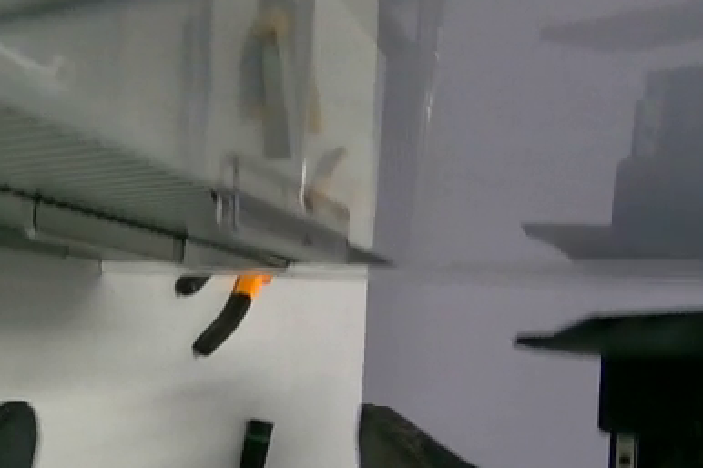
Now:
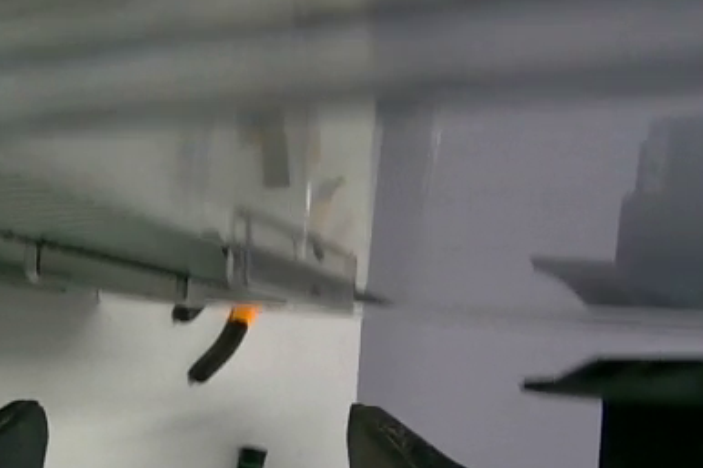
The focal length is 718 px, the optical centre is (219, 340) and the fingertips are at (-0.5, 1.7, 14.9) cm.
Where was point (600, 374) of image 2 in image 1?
[597, 329]
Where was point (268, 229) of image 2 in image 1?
[258, 175]
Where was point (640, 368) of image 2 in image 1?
[636, 323]
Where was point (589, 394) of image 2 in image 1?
[586, 349]
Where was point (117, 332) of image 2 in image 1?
[120, 303]
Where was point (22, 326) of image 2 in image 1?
[25, 297]
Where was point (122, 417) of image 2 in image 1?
[128, 387]
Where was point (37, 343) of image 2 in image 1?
[40, 313]
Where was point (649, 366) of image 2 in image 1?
[645, 321]
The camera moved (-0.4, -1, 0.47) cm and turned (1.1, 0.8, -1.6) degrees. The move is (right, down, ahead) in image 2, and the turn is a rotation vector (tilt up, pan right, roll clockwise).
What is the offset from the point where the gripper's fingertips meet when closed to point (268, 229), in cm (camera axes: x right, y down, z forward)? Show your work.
In image 1: (258, 175)
Lens distortion: small
Corrected for the turn = (258, 175) rotated by (-1.1, -0.8, 1.6) degrees = (252, 191)
Parallax in y = 191 - 229 = -38 px
Pixels from centre = 191 - 340 = -149 px
Depth = (focal length * move down - pixels from centre * move ahead) / parallax = (718 * (-1) - (-149) * 0.47) / (-38) = (-718 - (-70.03)) / (-38) = -647.97 / (-38) = 17.1 cm
Right of the camera = (x - centre x) * depth / focal length = (268 - 219) * 17.1 / 718 = 1.2 cm
Down from the camera = (y - centre y) * depth / focal length = (229 - 340) * 17.1 / 718 = -2.6 cm
From the fingertips = (right, down, depth) - fingertips = (1.2, -2.6, 17.1) - (-0.5, 1.7, 14.9) = (1.7, -4.3, 2.2) cm
Would the fingertips close on that exact spot? no
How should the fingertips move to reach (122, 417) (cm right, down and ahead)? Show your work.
In image 1: (128, 387)
Lens distortion: small
Corrected for the turn = (128, 387) rotated by (-1.1, -0.8, 1.6) degrees = (116, 398)
Parallax in y = 398 - 417 = -19 px
Pixels from centre = 398 - 340 = 58 px
Depth = (focal length * move down - pixels from centre * move ahead) / parallax = (718 * (-1) - 58 * 0.47) / (-19) = (-718 - 27.26) / (-19) = -745.26 / (-19) = 39.2 cm
Right of the camera = (x - centre x) * depth / focal length = (122 - 219) * 39.2 / 718 = -5.3 cm
Down from the camera = (y - centre y) * depth / focal length = (417 - 340) * 39.2 / 718 = 4.2 cm
From the fingertips = (right, down, depth) - fingertips = (-5.3, 4.2, 39.2) - (-0.5, 1.7, 14.9) = (-4.8, 2.5, 24.3) cm
Would the fingertips close on that exact spot? no
